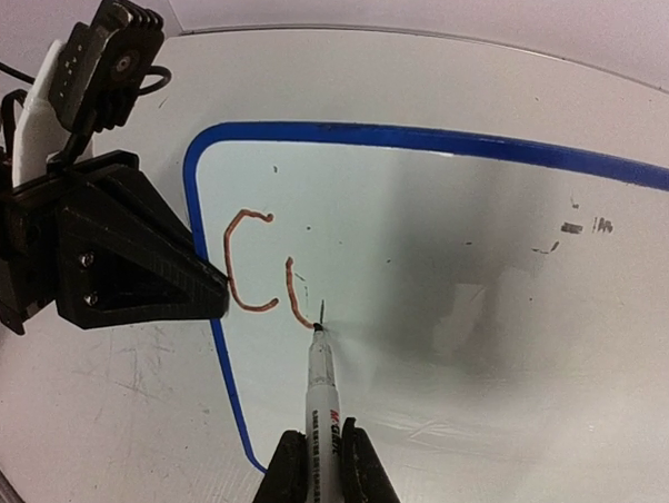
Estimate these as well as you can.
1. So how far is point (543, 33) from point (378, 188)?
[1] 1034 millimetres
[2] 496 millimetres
[2]
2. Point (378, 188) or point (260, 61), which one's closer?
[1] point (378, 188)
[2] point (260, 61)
[1]
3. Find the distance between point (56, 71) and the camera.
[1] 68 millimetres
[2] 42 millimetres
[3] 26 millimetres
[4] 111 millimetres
[4]
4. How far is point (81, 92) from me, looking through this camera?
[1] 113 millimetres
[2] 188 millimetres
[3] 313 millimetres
[1]
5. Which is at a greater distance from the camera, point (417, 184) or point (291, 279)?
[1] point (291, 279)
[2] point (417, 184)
[1]
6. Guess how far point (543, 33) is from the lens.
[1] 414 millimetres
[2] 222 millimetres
[1]
